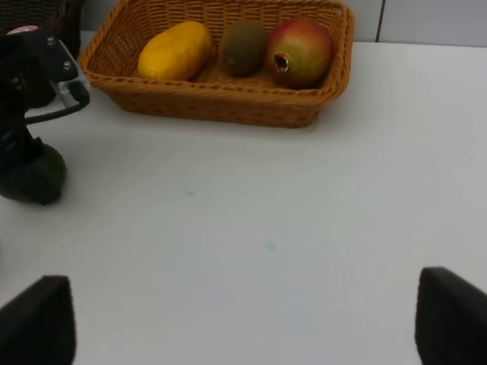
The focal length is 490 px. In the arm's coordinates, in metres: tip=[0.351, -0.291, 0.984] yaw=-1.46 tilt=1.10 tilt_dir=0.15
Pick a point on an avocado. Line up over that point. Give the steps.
Avocado: pixel (54, 166)
Going straight down, the gripper lands: below the image
Error right in the image ≈ -0.197 m
Error up in the image ≈ 0.270 m
Image right, in the arm's axes = (cos(yaw), sin(yaw)) = (cos(-1.46), sin(-1.46)) = (0.111, -0.994)
Image up, in the arm's axes = (-sin(yaw), cos(yaw)) = (0.994, 0.111)
Move = error right * image right + error up * image up = -0.197 * (0.111, -0.994) + 0.270 * (0.994, 0.111) = (0.247, 0.226) m
New position = tip + move = (0.351, -0.291) + (0.247, 0.226) = (0.598, -0.065) m
Length of the move = sqrt(0.247^2 + 0.226^2) = 0.335 m
Already lined up (within 0.02 m)? 0.335 >= 0.02, so no
